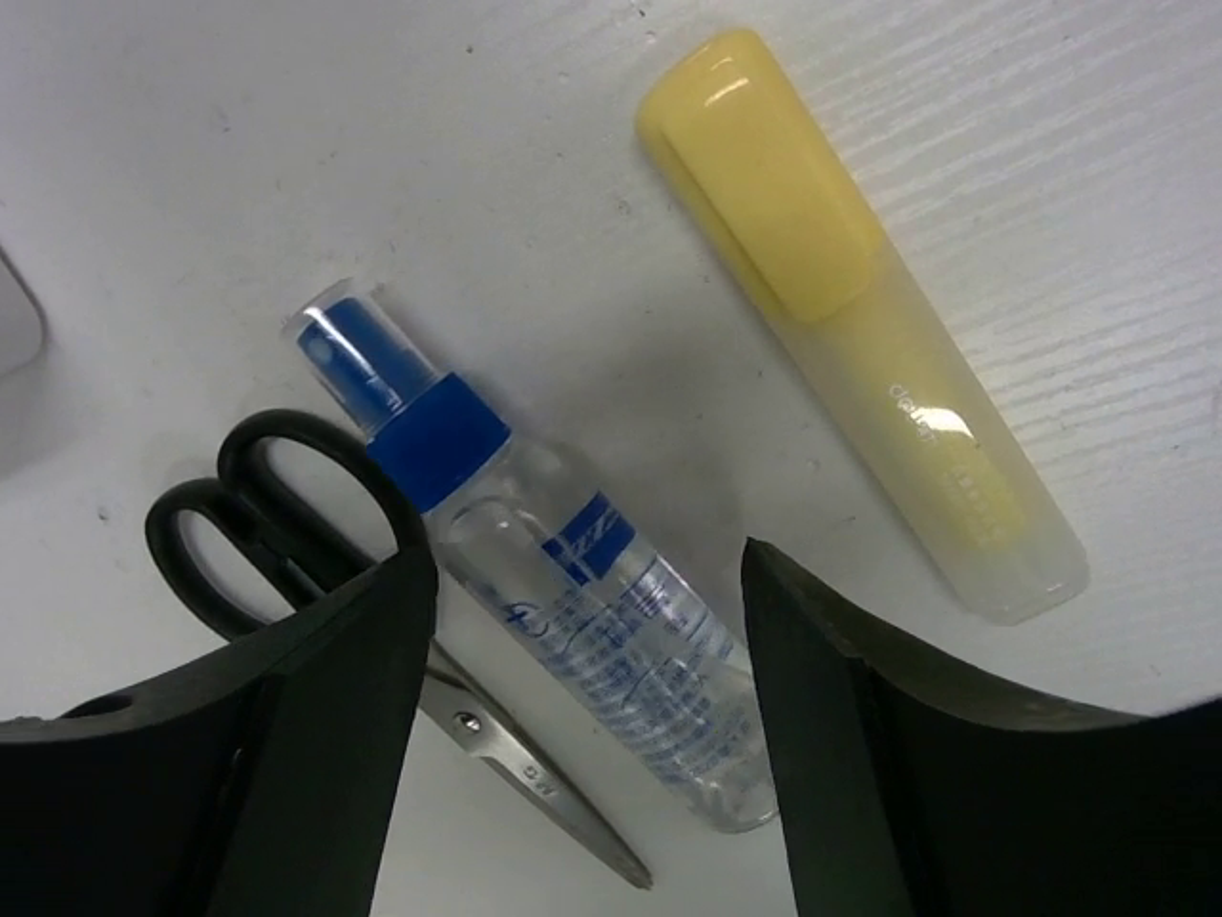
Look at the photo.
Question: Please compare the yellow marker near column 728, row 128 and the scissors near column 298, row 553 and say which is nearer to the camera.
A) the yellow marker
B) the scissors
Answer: A)

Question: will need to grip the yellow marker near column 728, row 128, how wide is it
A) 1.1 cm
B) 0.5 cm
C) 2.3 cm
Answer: C)

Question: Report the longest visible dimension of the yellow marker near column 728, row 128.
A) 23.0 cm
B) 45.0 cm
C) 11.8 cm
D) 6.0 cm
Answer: C)

